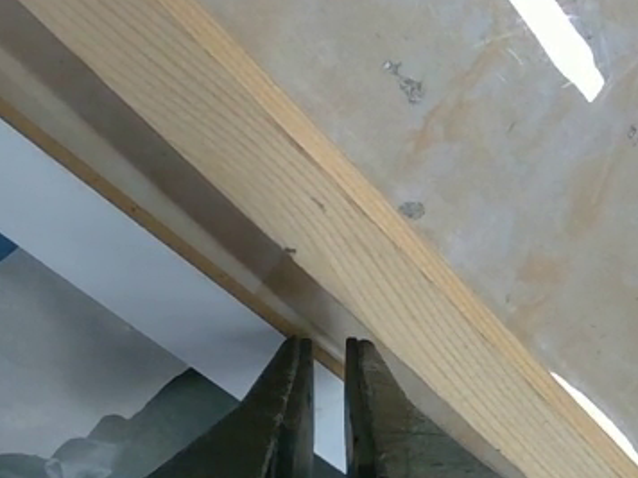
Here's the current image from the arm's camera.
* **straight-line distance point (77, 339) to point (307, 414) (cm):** 4.5
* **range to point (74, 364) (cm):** 14.4
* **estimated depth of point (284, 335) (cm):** 15.1
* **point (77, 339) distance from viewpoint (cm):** 14.3
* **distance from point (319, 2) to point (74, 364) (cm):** 8.1
